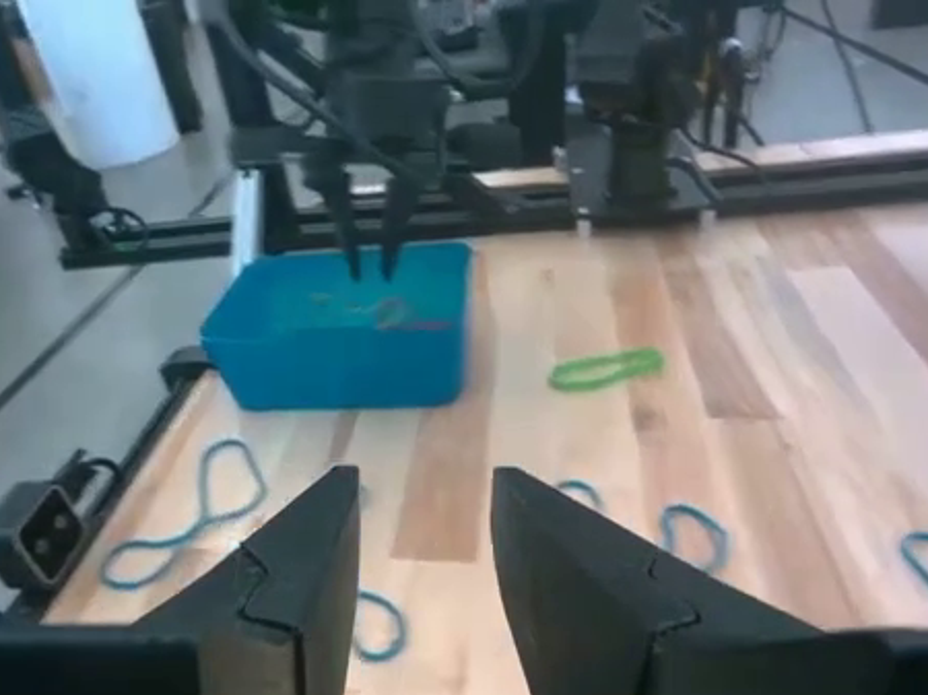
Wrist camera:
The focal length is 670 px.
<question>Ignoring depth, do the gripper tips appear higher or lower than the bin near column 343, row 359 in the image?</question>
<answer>The gripper tips are lower in the image.</answer>
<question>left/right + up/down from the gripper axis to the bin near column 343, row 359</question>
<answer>Go 2.6 cm to the left and 9.1 cm down.</answer>
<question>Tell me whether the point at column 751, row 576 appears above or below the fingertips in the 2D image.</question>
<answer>In the 2D image, the point at column 751, row 576 is below the fingertips.</answer>
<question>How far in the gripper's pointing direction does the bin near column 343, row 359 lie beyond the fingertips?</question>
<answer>I'd say 32.4 cm.</answer>
